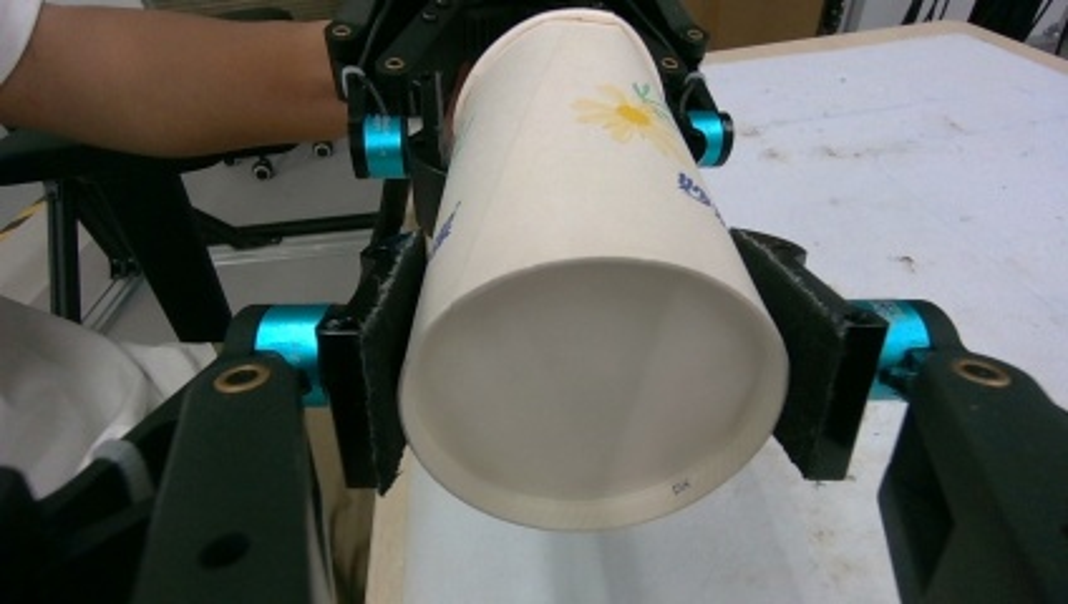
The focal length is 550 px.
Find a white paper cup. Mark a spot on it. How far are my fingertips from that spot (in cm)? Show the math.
Where the fingertips would meet: at (576, 343), depth ~ 11.2 cm
White paper cup: at (595, 378), depth ~ 7.9 cm
Ahead = object depth - fingertip depth = 7.9 - 11.2 = -3.3 cm
Right of the fingertips ~ 0.0 cm
Down from the fingertips ~ 0.3 cm
Total distance = sqrt(ahead**2 + right**2 + down**2) = sqrt((-3.3)**2 + 0.0**2 + 0.3**2) = 3.3 cm
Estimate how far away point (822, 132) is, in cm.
39.6
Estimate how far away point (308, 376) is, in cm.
7.7
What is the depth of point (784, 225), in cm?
31.9
